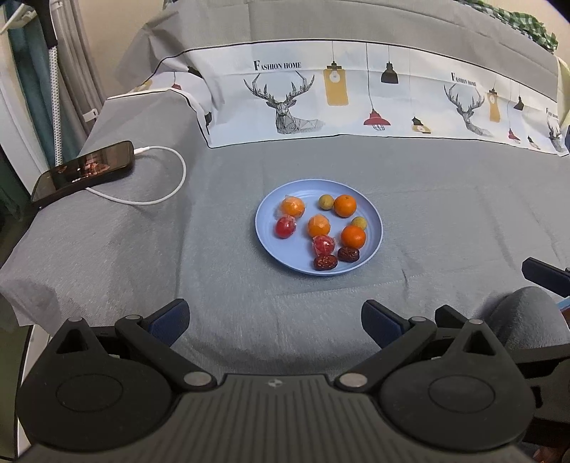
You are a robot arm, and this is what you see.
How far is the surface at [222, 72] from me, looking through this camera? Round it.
23in.
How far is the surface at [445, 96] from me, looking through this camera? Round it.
25in.
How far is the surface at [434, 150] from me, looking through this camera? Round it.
23in.
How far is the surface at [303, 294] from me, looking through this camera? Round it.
14in.
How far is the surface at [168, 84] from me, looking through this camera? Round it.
20in.
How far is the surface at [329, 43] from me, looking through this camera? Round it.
23in.
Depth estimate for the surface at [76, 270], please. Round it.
8in.
